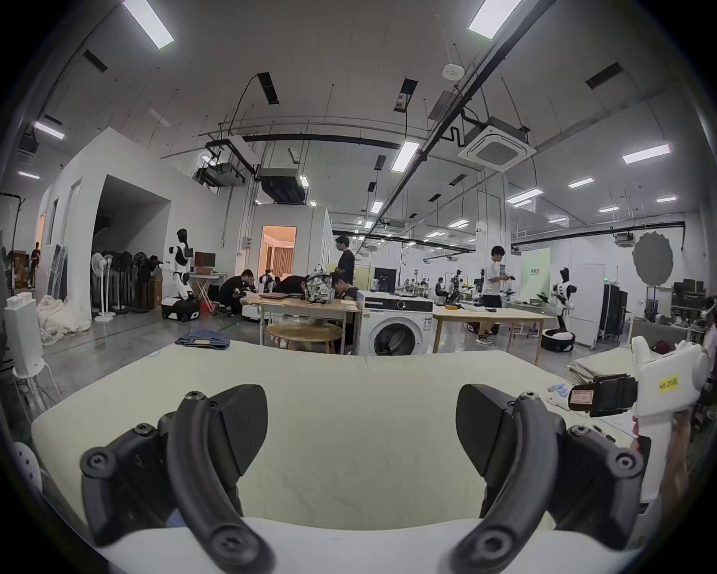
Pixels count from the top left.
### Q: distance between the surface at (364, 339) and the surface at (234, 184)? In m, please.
6.10 m.

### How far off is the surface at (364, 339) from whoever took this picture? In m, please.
1.67 m.

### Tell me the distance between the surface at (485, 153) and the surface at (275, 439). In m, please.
4.24 m.

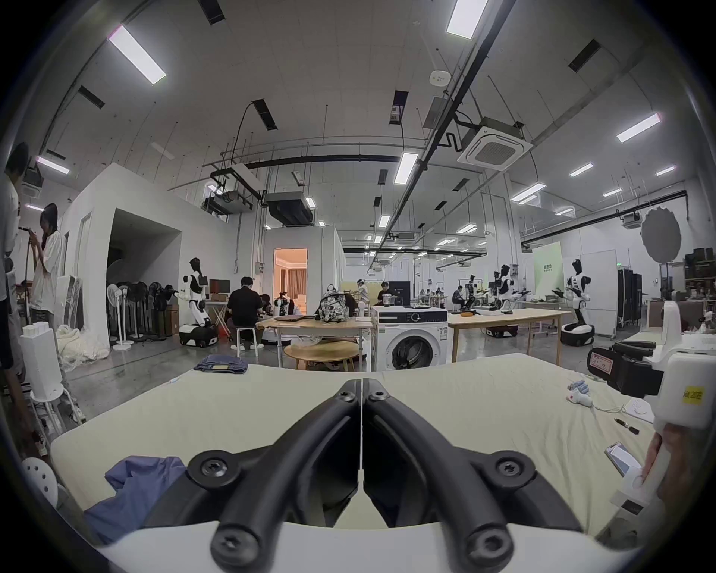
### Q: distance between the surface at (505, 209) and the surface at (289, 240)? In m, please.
7.32 m.

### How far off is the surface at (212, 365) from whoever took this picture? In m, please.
0.88 m.

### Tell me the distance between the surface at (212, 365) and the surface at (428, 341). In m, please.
1.53 m.

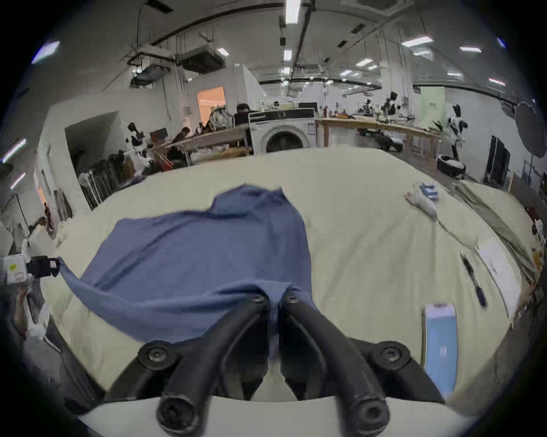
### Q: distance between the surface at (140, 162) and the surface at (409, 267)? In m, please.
4.56 m.

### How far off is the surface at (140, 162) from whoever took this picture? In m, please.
2.86 m.

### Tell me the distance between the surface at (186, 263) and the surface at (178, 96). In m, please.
6.72 m.

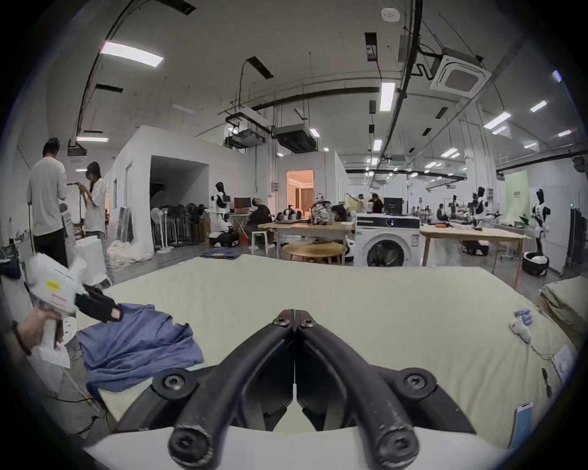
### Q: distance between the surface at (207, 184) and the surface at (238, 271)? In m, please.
4.80 m.

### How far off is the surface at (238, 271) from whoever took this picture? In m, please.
0.93 m.

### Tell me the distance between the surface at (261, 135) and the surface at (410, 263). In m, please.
6.48 m.

